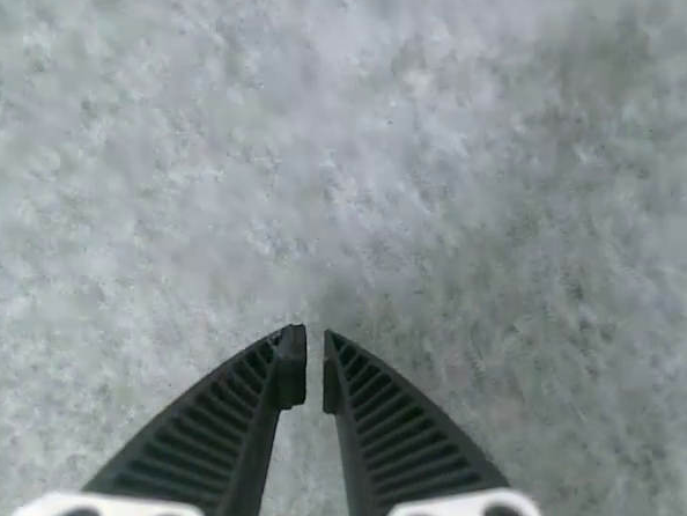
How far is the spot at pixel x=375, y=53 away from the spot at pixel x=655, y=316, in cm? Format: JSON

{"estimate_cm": 11}

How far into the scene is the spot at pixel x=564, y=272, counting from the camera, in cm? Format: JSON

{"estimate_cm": 14}

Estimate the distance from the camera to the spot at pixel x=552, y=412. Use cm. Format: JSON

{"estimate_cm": 13}

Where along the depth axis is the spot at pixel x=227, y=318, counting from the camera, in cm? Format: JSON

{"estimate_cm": 15}

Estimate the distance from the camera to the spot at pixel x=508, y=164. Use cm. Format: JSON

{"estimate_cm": 15}

